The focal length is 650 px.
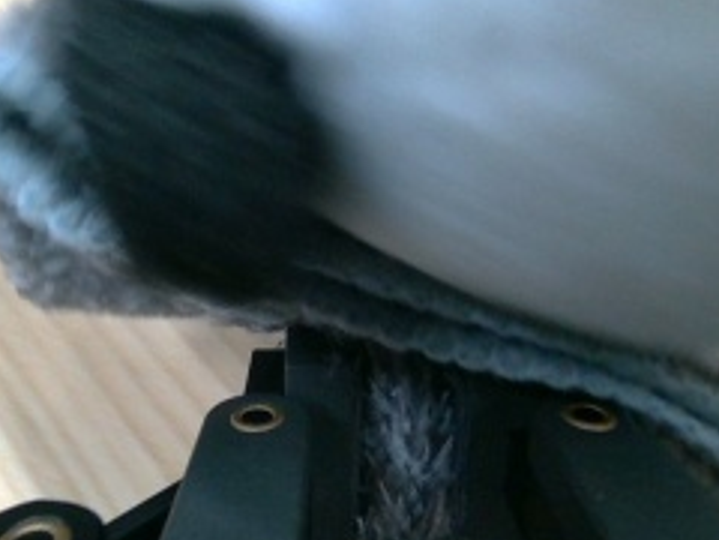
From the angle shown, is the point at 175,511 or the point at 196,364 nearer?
the point at 175,511

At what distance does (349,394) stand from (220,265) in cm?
2.4

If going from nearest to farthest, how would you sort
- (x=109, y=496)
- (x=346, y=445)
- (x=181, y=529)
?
(x=181, y=529)
(x=346, y=445)
(x=109, y=496)

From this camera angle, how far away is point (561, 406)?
0.246ft

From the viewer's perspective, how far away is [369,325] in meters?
0.082

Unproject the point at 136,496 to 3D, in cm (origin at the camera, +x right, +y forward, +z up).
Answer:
(-4.3, 12.3, -4.3)

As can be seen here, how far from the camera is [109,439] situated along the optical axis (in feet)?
0.420

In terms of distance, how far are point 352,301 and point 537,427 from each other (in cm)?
2.7

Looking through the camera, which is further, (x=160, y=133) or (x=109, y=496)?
(x=109, y=496)

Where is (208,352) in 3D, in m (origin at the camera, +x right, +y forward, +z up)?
(-0.033, 0.140, -0.018)

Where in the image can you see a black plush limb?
(181, 160)

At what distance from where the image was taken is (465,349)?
79 millimetres

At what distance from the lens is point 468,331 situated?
80 millimetres

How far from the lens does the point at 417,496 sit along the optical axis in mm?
81

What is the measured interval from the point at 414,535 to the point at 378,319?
2.7 cm

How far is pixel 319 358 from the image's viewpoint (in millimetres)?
79

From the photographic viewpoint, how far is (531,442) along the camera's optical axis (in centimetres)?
7.1
